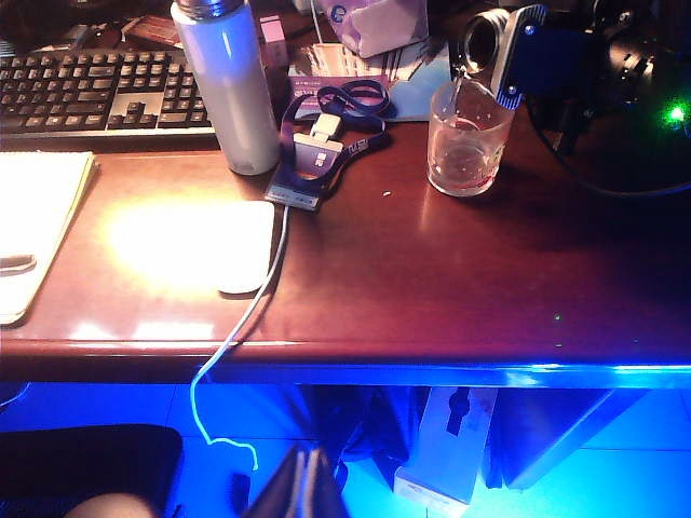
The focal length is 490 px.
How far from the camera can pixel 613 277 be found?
452 millimetres

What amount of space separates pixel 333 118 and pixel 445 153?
0.162m

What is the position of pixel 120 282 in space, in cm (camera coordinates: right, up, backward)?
(-22.3, -2.1, -46.8)

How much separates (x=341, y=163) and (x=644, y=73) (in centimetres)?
28.9

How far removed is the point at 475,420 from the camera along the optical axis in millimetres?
1024

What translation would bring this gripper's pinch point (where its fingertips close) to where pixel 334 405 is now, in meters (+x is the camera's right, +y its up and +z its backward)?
(-0.033, -0.258, -0.904)

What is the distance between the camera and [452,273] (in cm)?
46.0

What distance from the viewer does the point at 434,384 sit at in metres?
0.440

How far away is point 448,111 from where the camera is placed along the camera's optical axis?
481 millimetres

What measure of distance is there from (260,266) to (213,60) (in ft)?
0.605

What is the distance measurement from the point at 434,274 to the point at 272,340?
0.161m

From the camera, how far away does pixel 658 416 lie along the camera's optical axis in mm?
1211

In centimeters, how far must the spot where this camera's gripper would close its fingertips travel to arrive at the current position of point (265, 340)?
34.3

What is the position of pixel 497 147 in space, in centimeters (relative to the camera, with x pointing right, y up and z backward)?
(13.3, 10.6, -45.9)

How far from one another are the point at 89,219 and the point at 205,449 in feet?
2.871

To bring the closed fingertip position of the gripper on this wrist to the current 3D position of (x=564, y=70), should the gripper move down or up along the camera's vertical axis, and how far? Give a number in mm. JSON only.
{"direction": "up", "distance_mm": 193}

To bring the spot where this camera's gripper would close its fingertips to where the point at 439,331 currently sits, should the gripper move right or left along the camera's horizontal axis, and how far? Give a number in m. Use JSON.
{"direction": "right", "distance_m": 0.084}

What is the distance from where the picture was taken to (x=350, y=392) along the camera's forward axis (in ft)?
3.051

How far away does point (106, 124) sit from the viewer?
0.566 m

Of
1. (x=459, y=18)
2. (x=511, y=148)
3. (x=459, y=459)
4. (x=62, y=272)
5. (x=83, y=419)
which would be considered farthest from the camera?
(x=83, y=419)

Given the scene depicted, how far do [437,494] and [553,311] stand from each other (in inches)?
26.76

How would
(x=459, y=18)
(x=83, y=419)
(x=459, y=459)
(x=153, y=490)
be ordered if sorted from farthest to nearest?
(x=83, y=419) → (x=459, y=459) → (x=459, y=18) → (x=153, y=490)

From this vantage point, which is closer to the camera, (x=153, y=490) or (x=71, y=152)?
(x=71, y=152)

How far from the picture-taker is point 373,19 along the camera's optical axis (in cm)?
58.8

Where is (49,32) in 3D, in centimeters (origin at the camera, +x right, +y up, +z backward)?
(-39.8, 29.7, -63.8)

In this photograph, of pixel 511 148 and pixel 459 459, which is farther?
pixel 459 459

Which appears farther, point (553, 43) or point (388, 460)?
point (388, 460)
